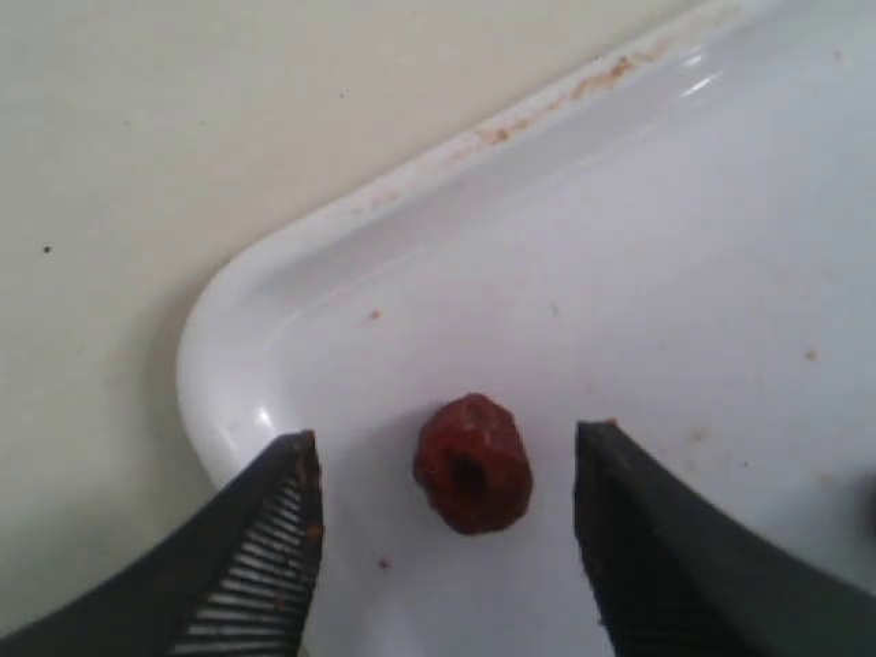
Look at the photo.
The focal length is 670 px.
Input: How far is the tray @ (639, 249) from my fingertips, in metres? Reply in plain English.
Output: The fingertips are 0.065 m from the tray.
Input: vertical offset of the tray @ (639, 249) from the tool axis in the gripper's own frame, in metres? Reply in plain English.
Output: Go 0.030 m up.
